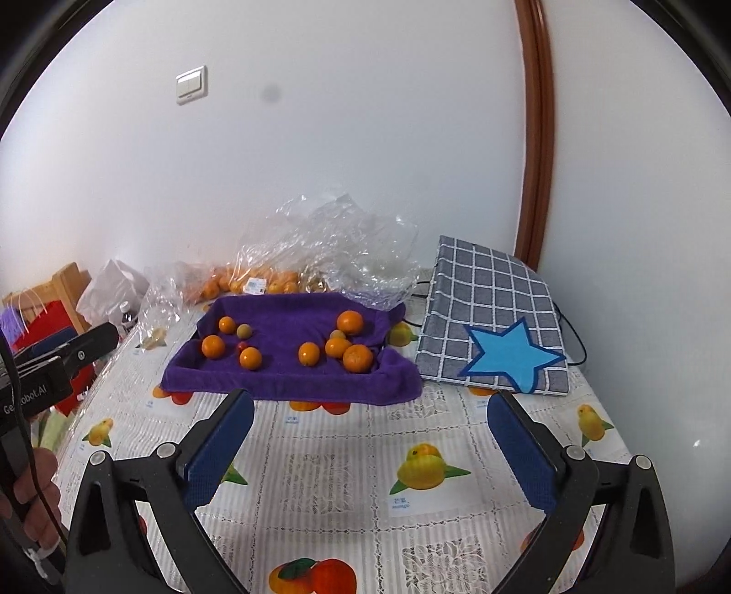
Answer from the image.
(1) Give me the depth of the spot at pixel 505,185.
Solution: 23 in
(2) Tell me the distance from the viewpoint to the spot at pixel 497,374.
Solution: 14 in
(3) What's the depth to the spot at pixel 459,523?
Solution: 8 in
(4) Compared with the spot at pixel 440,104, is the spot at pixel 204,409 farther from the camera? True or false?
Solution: false
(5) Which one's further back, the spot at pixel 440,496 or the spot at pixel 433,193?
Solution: the spot at pixel 433,193
